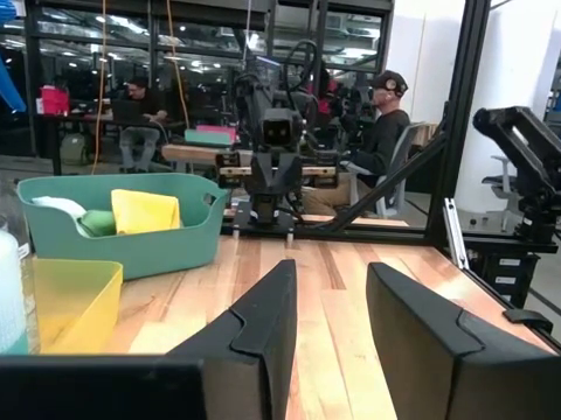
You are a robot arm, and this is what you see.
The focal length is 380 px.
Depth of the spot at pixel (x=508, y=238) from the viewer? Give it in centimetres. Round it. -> 88 cm
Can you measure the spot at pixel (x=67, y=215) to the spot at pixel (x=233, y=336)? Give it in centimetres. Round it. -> 55 cm
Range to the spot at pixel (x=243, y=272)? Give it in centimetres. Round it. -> 65 cm
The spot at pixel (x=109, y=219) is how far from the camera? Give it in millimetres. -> 615 mm
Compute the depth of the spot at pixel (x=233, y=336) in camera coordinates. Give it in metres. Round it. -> 0.06 m
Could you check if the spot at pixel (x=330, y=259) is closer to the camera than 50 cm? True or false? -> False
